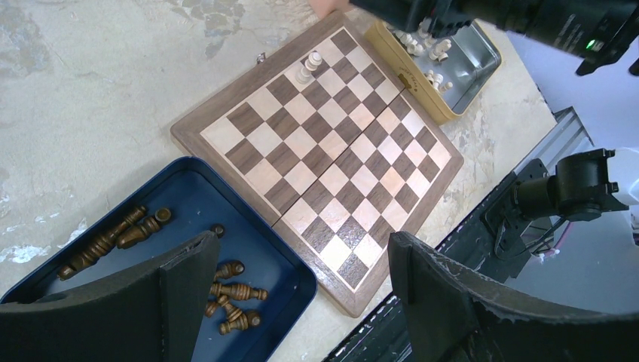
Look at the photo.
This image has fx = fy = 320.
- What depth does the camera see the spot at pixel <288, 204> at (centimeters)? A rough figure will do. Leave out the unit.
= 36
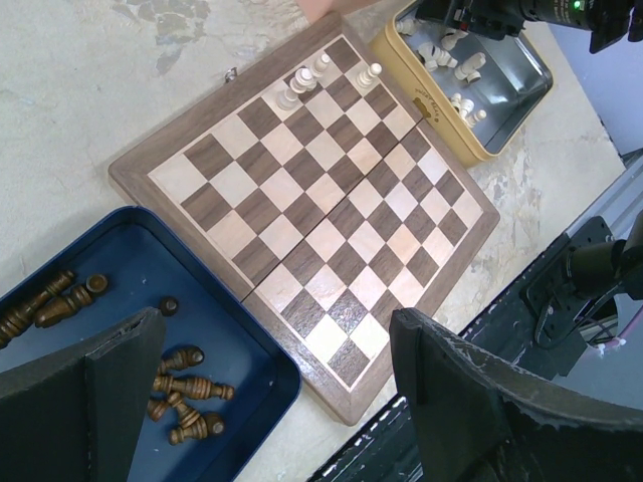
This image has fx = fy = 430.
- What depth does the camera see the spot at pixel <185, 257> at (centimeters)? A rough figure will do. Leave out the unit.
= 32
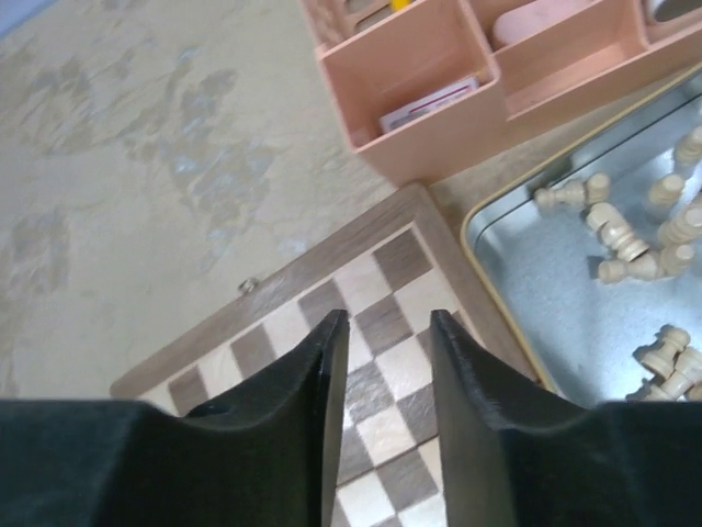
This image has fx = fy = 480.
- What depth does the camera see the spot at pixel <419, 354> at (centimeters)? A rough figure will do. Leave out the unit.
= 29
